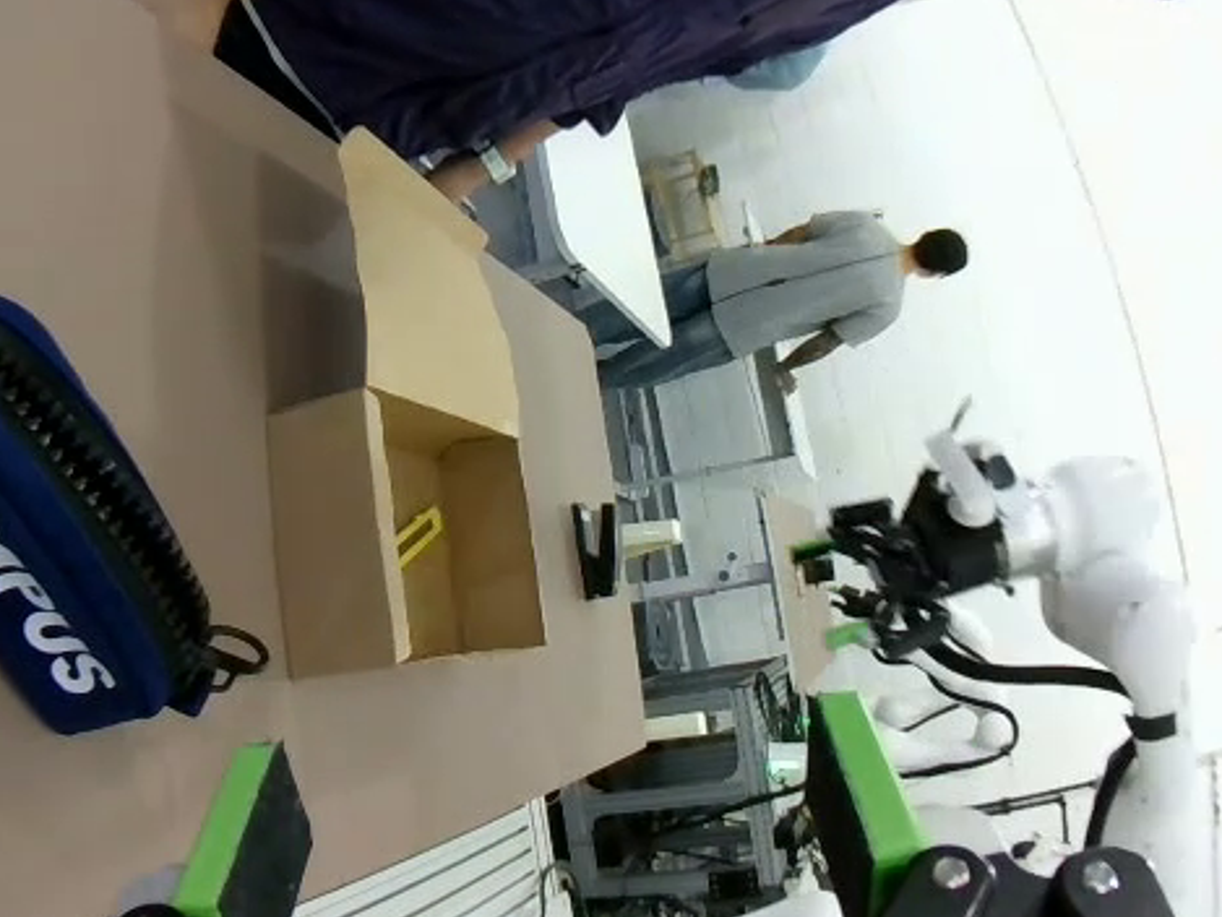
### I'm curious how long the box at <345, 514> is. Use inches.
16.1 inches

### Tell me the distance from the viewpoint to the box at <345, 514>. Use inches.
23.4 inches

